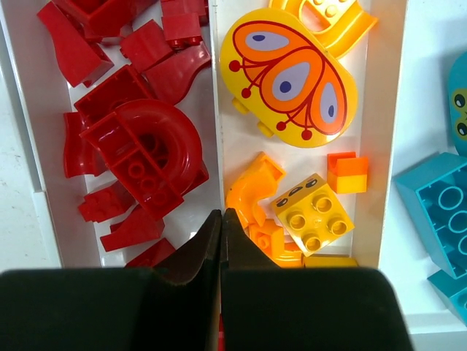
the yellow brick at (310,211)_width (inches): 1
